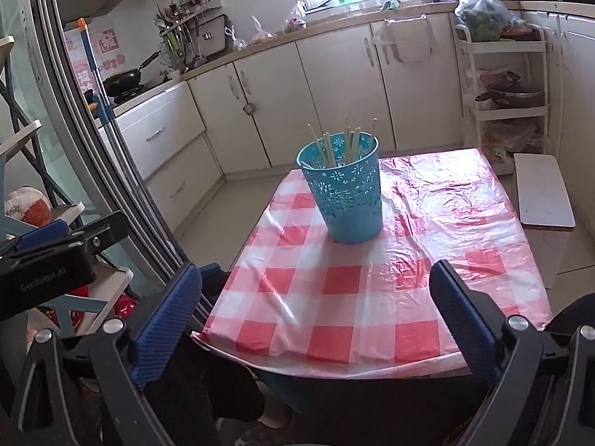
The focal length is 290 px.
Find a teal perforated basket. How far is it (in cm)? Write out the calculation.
Pixel: (345, 192)
Edge pixels: (313, 196), (380, 184)
Size in the image = √((380 − 313)² + (196 − 184)²) = 68 px
Actual size ≈ 10.6 cm
Distance = focal length × actual size ÷ size in the image = 290 × 10.6 ÷ 68 = 45.2 cm
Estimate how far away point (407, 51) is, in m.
1.059
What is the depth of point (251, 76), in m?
1.413
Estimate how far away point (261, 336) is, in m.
0.360
